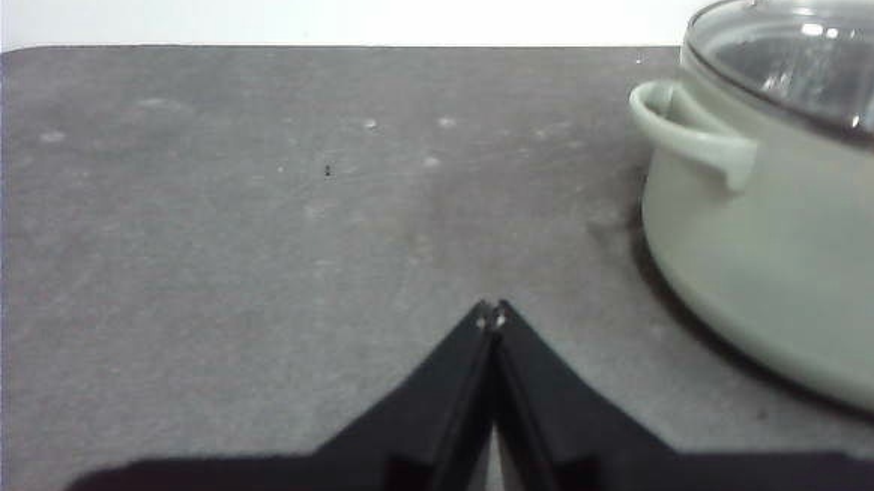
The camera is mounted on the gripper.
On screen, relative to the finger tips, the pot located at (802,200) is higher.
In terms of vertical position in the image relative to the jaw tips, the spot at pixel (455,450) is further down.
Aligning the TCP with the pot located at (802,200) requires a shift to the right.
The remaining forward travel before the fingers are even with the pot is 15.0 cm.
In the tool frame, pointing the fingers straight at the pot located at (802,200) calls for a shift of 12.9 cm right and 3.4 cm down.
